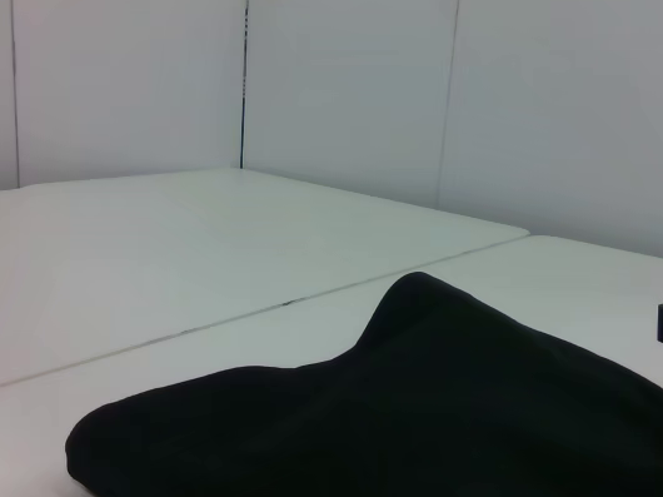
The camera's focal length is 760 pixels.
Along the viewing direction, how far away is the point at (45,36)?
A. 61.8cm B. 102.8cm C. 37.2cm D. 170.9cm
B.
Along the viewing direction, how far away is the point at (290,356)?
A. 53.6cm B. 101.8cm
A.
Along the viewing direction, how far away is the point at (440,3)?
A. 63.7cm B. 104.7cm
B.
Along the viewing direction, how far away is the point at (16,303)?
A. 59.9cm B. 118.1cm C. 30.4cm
A.
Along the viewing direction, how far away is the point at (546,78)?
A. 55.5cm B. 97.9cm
B.
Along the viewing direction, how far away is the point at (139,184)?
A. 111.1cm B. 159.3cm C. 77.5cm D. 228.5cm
A.
